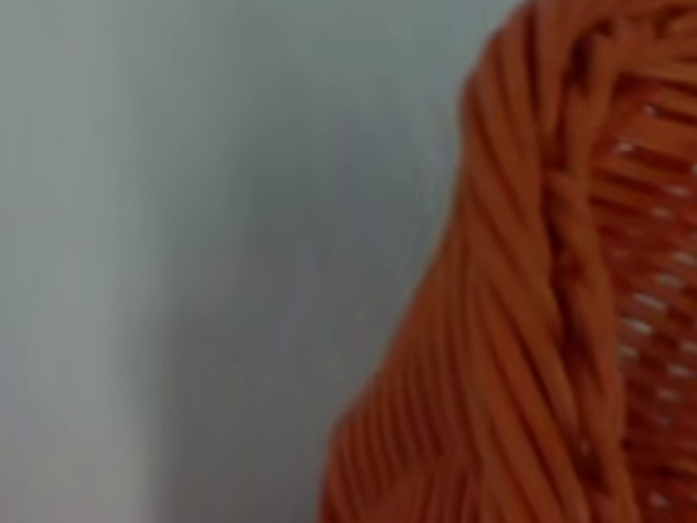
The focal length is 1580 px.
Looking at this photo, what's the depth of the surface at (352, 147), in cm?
Somewhere near 31.3 cm.

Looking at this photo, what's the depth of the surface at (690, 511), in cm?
Somewhere near 30.1 cm.

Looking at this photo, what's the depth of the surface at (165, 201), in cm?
Somewhere near 28.2 cm.

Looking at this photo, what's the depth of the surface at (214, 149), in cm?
Somewhere near 29.3 cm.

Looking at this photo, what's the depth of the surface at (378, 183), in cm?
Somewhere near 31.4 cm.

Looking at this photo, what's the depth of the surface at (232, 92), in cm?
Somewhere near 30.1 cm.

